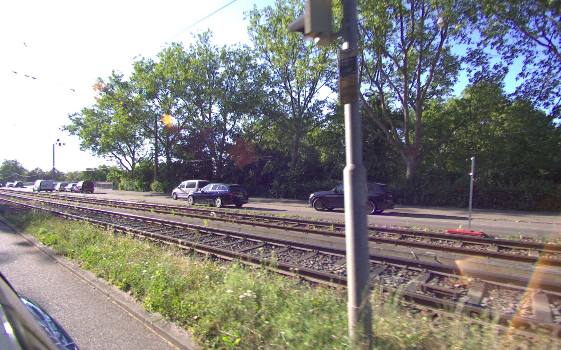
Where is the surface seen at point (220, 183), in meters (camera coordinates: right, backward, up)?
(-6.20, -32.43, -0.96)

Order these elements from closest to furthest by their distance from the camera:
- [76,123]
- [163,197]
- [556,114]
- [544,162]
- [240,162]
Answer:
[544,162]
[556,114]
[240,162]
[163,197]
[76,123]

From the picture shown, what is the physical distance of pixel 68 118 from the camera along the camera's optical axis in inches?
1775

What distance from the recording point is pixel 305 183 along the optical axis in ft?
82.9

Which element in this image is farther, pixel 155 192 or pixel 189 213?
pixel 155 192

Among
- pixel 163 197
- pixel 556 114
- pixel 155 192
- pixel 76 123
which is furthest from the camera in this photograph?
pixel 76 123

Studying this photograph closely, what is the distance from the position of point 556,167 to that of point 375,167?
9808mm

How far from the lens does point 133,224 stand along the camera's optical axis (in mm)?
10758

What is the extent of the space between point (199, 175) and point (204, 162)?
1663 mm

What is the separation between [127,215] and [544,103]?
28.2m

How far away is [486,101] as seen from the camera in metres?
20.9

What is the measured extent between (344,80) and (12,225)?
12.3 m

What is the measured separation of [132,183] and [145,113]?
16091mm

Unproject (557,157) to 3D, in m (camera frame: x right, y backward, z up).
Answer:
(15.62, -16.22, 0.90)

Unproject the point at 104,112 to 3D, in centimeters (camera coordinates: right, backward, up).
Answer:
(-2566, -4354, 895)

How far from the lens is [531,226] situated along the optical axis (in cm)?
1140

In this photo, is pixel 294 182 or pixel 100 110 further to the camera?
pixel 100 110

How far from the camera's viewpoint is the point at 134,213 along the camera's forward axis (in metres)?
14.5

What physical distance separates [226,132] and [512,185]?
28.1 m

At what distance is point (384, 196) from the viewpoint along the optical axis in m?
14.4

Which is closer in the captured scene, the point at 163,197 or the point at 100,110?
the point at 163,197

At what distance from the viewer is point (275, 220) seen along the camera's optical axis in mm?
10496

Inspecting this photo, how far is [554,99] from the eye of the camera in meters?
20.9
